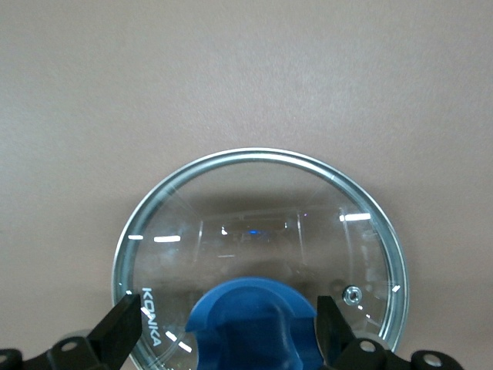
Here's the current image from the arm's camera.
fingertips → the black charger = Can't see any black charger
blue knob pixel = (254, 323)
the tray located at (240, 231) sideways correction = No tray in this image
